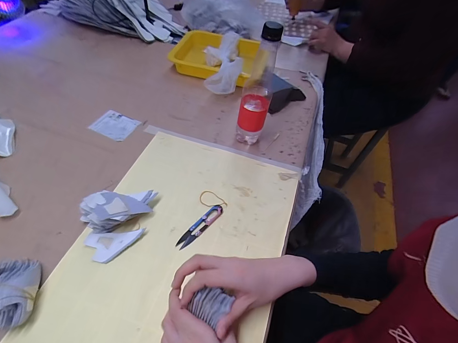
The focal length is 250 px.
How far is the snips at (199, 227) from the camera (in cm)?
41.8
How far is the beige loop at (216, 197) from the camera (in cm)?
45.1
